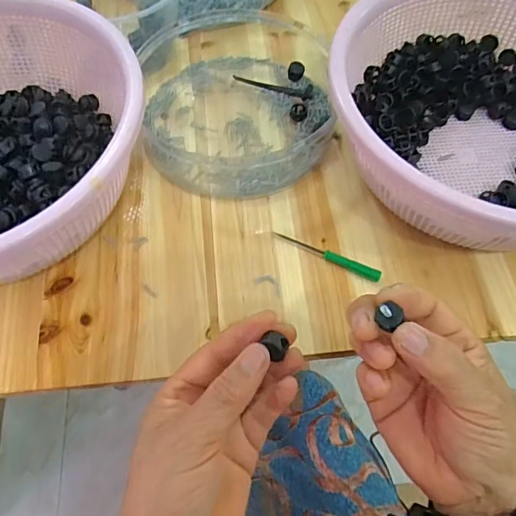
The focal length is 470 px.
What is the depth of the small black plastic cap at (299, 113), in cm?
47.2
